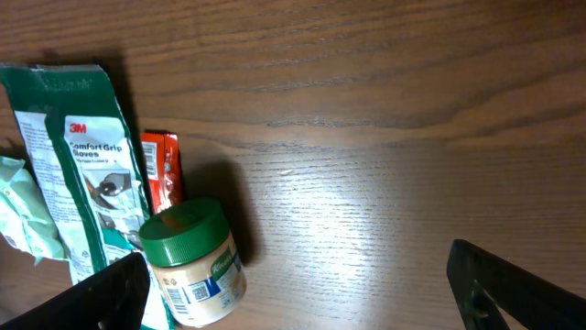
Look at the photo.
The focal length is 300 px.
To set a block down between the pale green pouch located at (27, 225) and the jar located at (186, 235) in the image, which side of the jar located at (186, 235) should it go on, right or left?
A: left
B: right
-> A: left
Suppose someone mistakenly exchanged the positions of the pale green pouch located at (27, 225) and the package located at (159, 142). Would the package located at (159, 142) end up on the right or left of the pale green pouch located at (27, 225) from this camera's view?
A: left
B: right
-> A: left
Which of the package located at (159, 142) or the pale green pouch located at (27, 225) sits with a smaller gap to the image's lower border?
A: the package
B: the pale green pouch
-> B: the pale green pouch
If a torch held at the camera lights two identical objects, which ends up lit more weakly, the jar located at (186, 235) or the pale green pouch located at (27, 225)?
A: the jar
B: the pale green pouch
-> B: the pale green pouch
To slide the jar located at (186, 235) away from the centre of the photo, which side of it should I push, left or right?
A: left
B: right
-> B: right
